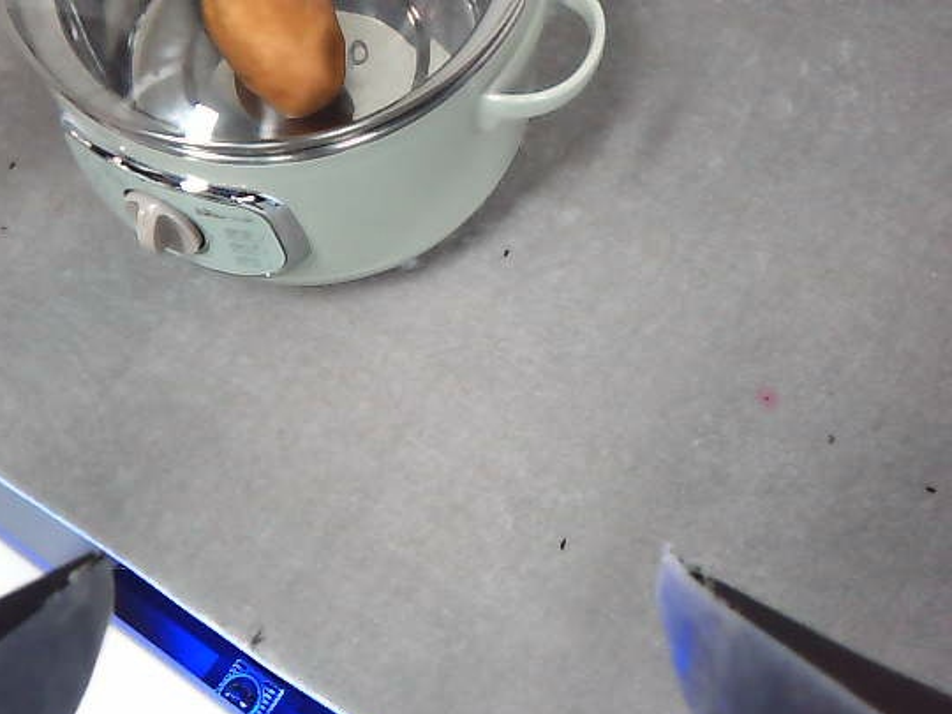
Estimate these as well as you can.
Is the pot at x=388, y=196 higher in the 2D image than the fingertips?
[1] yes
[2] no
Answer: [1] yes
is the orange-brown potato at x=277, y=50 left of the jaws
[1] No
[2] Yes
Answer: [2] Yes
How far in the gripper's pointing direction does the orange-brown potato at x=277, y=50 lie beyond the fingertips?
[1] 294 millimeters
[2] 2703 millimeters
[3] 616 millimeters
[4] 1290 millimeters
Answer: [1] 294 millimeters
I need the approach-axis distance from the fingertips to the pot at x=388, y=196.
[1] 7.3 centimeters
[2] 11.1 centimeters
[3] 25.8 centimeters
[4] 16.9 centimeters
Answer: [3] 25.8 centimeters
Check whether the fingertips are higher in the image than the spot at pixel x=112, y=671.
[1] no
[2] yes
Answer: [2] yes
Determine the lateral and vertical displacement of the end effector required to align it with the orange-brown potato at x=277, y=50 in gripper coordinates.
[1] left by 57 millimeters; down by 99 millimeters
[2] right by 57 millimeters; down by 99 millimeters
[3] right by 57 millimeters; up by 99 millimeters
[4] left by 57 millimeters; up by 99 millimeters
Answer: [4] left by 57 millimeters; up by 99 millimeters
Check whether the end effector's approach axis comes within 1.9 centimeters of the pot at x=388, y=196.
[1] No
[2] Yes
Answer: [1] No
